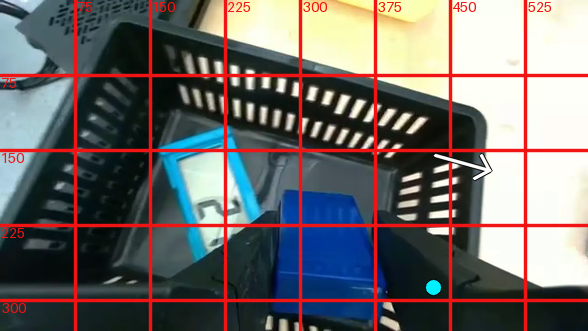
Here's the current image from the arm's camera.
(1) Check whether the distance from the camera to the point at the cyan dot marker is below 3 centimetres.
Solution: no
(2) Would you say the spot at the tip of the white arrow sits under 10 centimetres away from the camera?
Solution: no
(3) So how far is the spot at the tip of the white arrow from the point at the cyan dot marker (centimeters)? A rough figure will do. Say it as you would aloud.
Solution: fourteen centimetres
